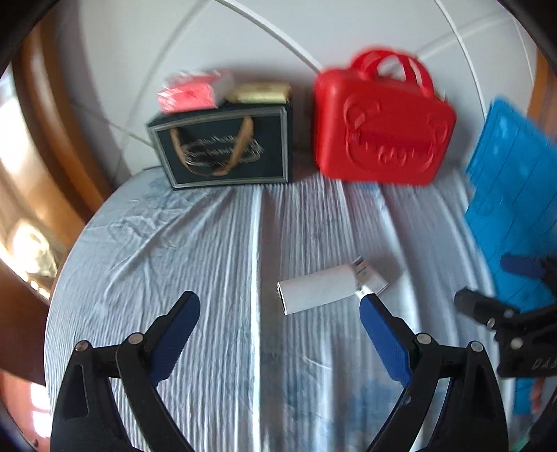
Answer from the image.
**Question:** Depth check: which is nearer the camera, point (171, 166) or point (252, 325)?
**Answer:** point (252, 325)

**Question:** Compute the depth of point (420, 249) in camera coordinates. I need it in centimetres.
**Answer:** 32.9 cm

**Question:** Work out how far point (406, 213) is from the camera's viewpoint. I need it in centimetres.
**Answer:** 38.3 cm

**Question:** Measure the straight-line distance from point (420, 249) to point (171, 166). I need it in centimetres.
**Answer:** 51.8 cm

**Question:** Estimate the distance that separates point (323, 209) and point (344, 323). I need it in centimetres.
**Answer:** 21.3 cm

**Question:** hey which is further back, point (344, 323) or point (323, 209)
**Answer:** point (323, 209)

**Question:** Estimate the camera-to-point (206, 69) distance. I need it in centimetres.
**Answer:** 34.7 cm

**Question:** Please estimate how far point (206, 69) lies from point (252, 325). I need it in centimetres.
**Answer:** 50.8 cm

